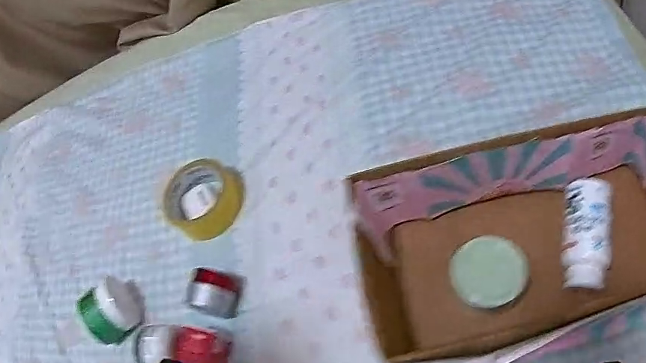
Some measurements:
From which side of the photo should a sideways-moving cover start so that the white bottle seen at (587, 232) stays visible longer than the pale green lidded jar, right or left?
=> left
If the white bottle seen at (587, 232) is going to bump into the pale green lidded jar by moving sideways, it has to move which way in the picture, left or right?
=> left
